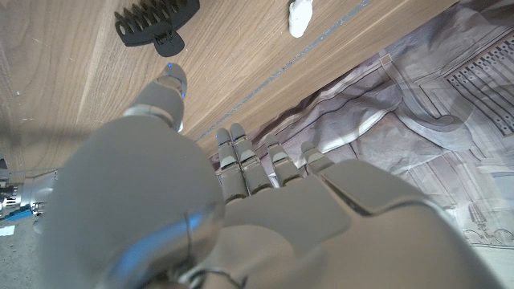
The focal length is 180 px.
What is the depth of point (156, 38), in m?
0.22
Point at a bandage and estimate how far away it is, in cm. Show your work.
Location: (299, 16)
Opposite edges: (288, 18), (310, 18)
Apparent size = 310 - 288 = 22 px
True size ≈ 3.5 cm
Distance from the camera = focal length × true size / apparent size = 180 × 3.5 / 22 = 28.6 cm
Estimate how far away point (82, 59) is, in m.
0.27
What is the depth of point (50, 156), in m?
0.50
